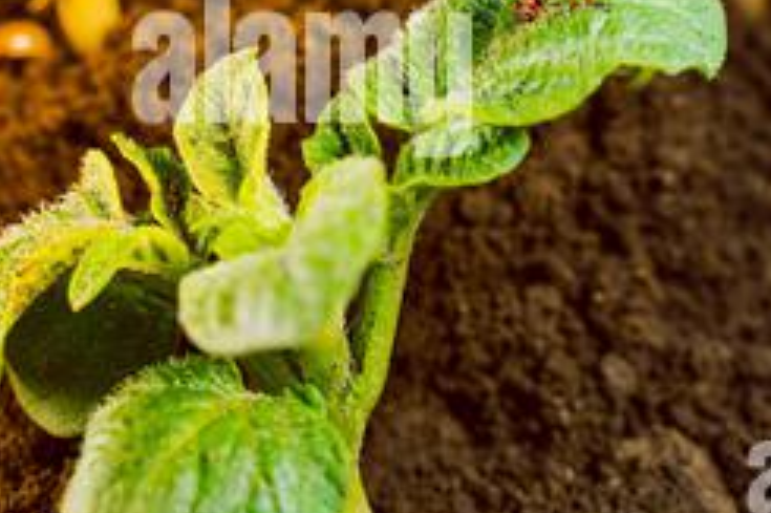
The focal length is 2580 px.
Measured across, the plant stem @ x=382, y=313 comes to 0.005m.
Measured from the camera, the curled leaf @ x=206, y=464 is 0.266m away.
